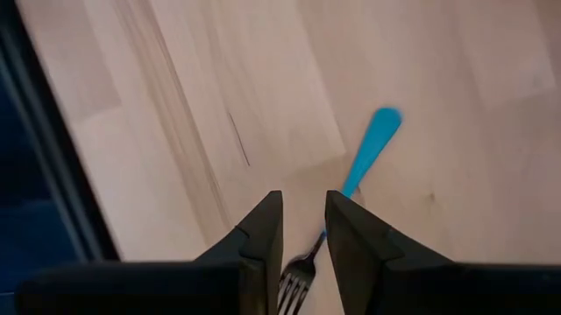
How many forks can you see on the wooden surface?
I can see one fork.
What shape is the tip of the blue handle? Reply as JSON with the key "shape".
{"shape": "rounded"}
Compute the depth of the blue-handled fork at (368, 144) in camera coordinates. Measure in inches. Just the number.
7.6
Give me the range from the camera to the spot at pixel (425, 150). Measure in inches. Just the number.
7.6
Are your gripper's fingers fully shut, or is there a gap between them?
there is a gap
